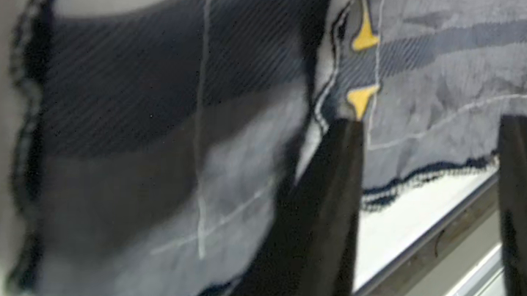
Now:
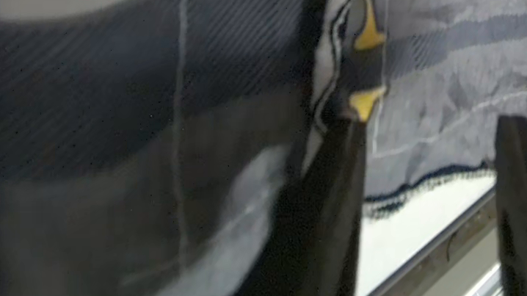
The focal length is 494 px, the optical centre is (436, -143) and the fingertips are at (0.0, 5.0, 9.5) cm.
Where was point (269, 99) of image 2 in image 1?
[277, 92]
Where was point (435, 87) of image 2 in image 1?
[424, 87]
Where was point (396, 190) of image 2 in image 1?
[388, 184]
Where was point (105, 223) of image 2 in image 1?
[137, 198]
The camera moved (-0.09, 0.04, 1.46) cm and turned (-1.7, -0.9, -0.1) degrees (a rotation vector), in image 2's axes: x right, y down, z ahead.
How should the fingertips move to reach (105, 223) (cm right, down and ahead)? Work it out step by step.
Match in image 1: (137, 198)
Lens distortion: small
With the camera's turn undone = (137, 198) rotated by (1.7, 0.9, 0.1) degrees = (153, 173)
Disparity in y = 173 − 223 = -50 px
Pixels from centre = 173 − (-143) = 316 px
Depth = (focal length × move down − pixels from centre × move ahead) ÷ disparity = (494 × 0.04 − 316 × 1.46) ÷ (-50) = (19.76 − 461.36) ÷ (-50) = -441.6 ÷ (-50) = 8.8 cm
Right of the camera ≈ -5.9 cm
Down from the camera ≈ 6.2 cm
Offset = (right, down, depth) − fingertips = (-5.9, 6.2, 8.8) − (0.0, 5.0, 9.5) = (-5.9, 1.2, -0.7) cm
Between the fingers? no
